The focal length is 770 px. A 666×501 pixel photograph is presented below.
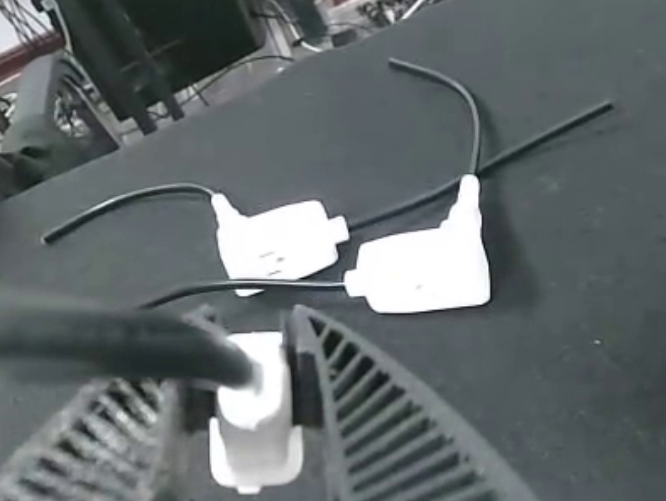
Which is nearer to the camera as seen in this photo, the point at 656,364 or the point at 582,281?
the point at 656,364

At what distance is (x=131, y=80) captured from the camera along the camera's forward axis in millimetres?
1329

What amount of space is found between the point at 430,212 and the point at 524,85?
0.084m

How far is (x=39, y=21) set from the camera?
167.3 centimetres

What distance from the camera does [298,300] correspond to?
33.7 centimetres

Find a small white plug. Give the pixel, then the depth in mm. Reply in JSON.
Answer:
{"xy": [256, 430], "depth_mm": 118}

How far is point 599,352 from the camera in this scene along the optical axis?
275 mm

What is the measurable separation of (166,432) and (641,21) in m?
0.346

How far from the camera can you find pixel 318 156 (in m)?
0.390

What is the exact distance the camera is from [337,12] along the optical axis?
1.597 m

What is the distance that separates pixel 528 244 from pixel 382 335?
6.9cm

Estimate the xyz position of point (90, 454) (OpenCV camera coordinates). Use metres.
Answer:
(-0.030, 0.025, 0.094)

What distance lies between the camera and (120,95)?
121.6 cm

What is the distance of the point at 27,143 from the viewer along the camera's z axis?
66.5 centimetres

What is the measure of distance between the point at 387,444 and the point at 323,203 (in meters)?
0.273

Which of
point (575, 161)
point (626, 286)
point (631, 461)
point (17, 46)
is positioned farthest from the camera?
point (17, 46)

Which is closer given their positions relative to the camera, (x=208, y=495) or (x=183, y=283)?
(x=208, y=495)

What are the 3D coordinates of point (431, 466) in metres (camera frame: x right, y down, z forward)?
(0.012, 0.026, 0.094)
